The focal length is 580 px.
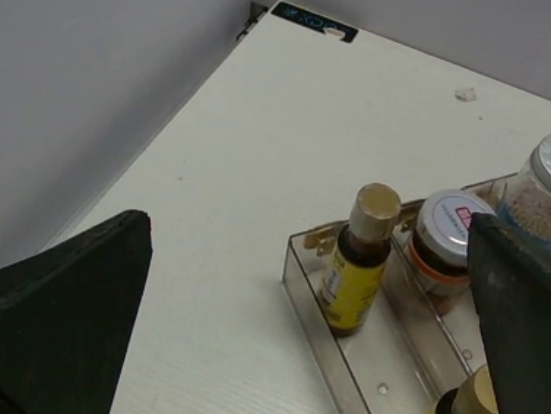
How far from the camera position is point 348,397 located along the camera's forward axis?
432mm

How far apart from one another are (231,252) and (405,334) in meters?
0.160

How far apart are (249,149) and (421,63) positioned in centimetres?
26.0

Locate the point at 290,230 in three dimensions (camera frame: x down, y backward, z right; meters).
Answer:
(0.020, -0.520, 0.014)

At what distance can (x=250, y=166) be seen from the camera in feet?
1.840

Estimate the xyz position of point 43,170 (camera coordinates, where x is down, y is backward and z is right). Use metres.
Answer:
(-0.031, -0.495, -0.193)

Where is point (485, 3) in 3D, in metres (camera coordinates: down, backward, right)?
(-0.230, -0.617, 0.239)

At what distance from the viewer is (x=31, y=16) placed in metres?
0.403

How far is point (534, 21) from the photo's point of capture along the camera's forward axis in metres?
0.607

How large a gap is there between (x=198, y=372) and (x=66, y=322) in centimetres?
34.4

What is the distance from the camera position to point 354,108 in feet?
2.045

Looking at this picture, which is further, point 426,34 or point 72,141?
point 426,34

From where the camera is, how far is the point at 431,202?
42.5 cm

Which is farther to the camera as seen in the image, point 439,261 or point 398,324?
point 398,324

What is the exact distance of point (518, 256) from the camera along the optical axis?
107 millimetres

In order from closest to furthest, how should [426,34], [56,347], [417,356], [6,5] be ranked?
[56,347], [6,5], [417,356], [426,34]

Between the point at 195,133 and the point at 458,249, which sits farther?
the point at 195,133

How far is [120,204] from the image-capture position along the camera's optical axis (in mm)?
521

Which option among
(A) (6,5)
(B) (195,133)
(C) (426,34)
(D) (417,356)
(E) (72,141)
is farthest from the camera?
(C) (426,34)

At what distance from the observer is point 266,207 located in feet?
1.752

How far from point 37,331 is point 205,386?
35.0 cm

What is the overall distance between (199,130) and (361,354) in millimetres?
273

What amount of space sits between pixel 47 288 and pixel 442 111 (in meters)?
0.593
